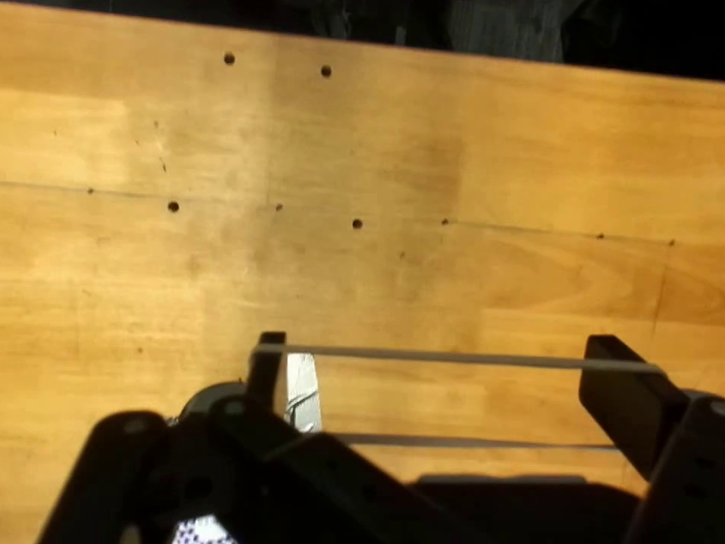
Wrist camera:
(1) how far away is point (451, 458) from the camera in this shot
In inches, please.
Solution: I'd estimate 21.7 inches.
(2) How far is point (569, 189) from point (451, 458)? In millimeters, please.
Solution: Somewhere around 278 millimeters.
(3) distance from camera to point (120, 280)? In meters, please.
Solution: The depth is 0.478 meters.
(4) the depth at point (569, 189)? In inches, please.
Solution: Somewhere near 20.1 inches.
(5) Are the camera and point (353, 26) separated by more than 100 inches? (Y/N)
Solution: N
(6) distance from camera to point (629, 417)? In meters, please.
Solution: Maybe 0.141 meters.
